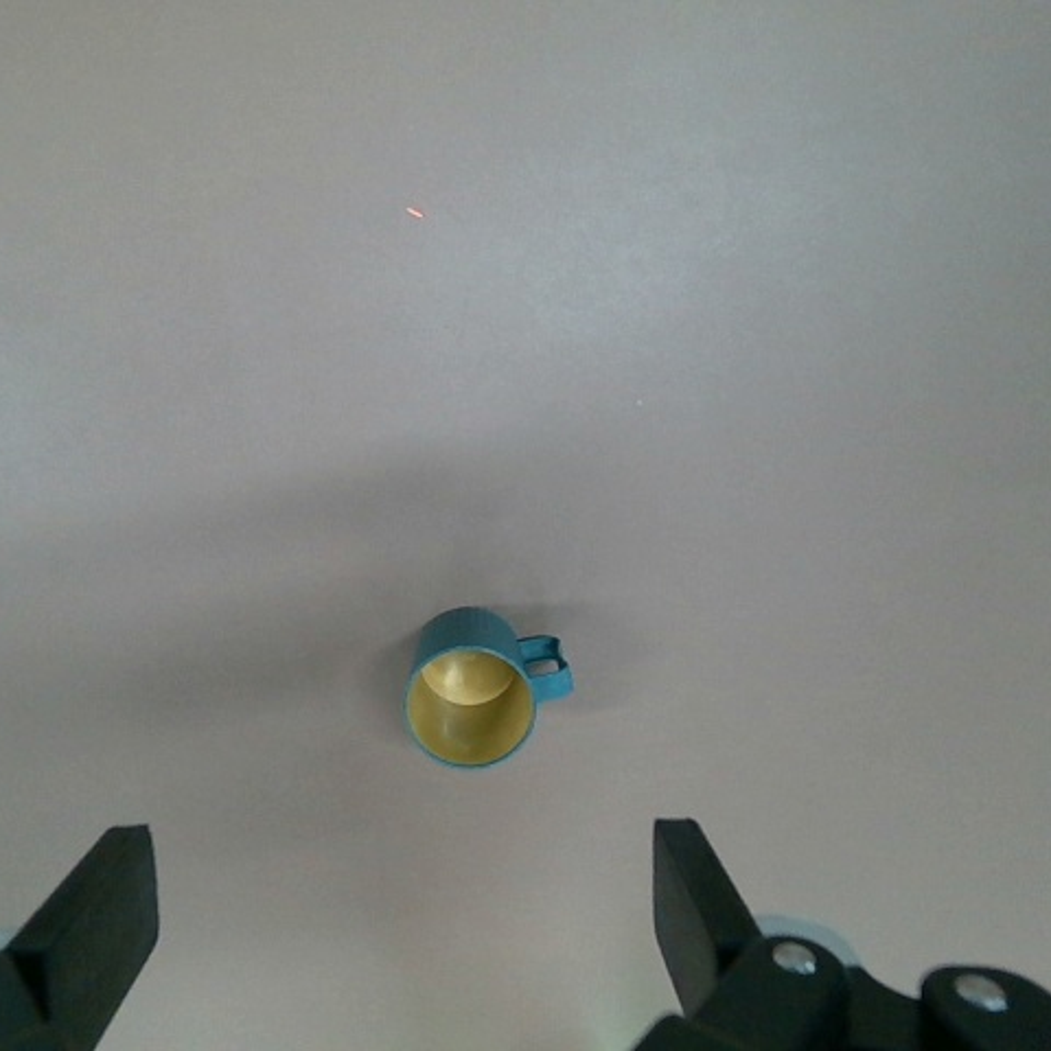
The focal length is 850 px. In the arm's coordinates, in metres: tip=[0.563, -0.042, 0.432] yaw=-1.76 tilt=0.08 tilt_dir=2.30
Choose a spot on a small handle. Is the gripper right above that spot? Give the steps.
Small handle: pixel (539, 647)
Spot straight below the gripper: (468, 505)
Offset right in the image ≈ 0.048 m
Offset up in the image ≈ -0.094 m
Image right, in the arm's axes = (cos(yaw), sin(yaw)) = (cos(-1.76), sin(-1.76)) = (-0.188, -0.982)
Image up, in the arm's axes = (-sin(yaw), cos(yaw)) = (0.982, -0.188)
Move = offset right × image right + offset up × image up = 0.048 × (-0.188, -0.982) + (-0.094) × (0.982, -0.188) = (-0.101, -0.029) m
Goal = tip + move = (0.563, -0.042) + (-0.101, -0.029) = (0.462, -0.071) m
Length of the move = √((-0.101)² + (-0.029)²) = 0.105 m
Lined up (within 0.02 m)? 0.105 ≥ 0.02, so no
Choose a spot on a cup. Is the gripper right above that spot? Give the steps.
Cup: pixel (482, 679)
Spot straight below the gripper: (468, 505)
Offset right in the image ≈ 0.010 m
Offset up in the image ≈ -0.125 m
Image right, in the arm's axes = (cos(yaw), sin(yaw)) = (cos(-1.76), sin(-1.76)) = (-0.188, -0.982)
Image up, in the arm's axes = (-sin(yaw), cos(yaw)) = (0.982, -0.188)
Move = offset right × image right + offset up × image up = 0.010 × (-0.188, -0.982) + (-0.125) × (0.982, -0.188) = (-0.125, 0.014) m
Goal = tip + move = (0.563, -0.042) + (-0.125, 0.014) = (0.438, -0.028) m
Length of the move = √((-0.125)² + 0.014²) = 0.126 m
Lined up (within 0.02 m)? 0.126 ≥ 0.02, so no
